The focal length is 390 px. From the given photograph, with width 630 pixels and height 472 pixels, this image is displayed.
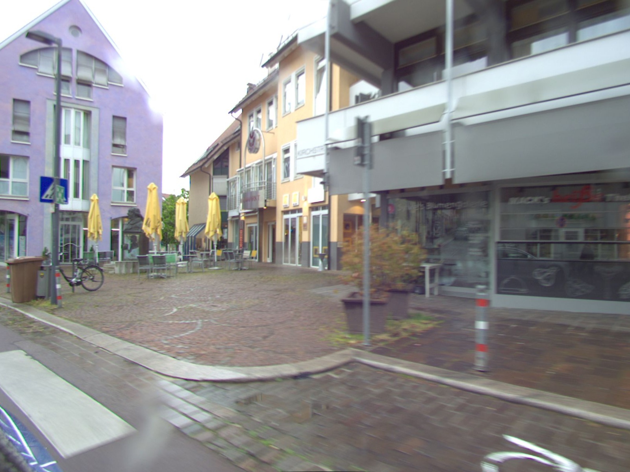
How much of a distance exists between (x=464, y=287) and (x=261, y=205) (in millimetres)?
13969

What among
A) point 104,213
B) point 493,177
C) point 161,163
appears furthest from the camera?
point 161,163

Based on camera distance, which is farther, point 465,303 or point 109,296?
point 109,296

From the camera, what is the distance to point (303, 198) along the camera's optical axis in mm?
19190

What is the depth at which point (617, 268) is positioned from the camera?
7.07 meters

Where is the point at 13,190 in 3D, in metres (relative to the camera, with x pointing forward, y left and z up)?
(21.01, 15.71, 2.30)

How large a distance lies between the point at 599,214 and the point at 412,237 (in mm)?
5555

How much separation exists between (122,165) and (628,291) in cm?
2419

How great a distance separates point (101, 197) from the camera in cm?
2282

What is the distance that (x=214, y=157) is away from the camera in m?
31.3

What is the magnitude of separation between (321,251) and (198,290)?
7.90 meters

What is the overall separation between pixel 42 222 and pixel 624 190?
24.9 m

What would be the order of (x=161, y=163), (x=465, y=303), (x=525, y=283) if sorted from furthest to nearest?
1. (x=161, y=163)
2. (x=465, y=303)
3. (x=525, y=283)

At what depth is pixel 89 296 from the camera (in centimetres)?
1032

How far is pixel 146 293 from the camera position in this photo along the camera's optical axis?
10.9 metres

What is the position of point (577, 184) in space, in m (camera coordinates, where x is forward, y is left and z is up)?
(9.11, -6.23, 1.18)

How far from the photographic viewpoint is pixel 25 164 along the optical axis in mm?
21335

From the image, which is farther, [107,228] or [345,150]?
[107,228]

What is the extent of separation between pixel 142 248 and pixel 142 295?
7294mm

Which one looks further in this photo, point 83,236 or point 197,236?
point 197,236

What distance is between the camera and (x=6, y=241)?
21.5 metres

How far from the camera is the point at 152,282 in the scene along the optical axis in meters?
13.3

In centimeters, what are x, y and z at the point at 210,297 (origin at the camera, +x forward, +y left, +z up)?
(984, 258, -148)
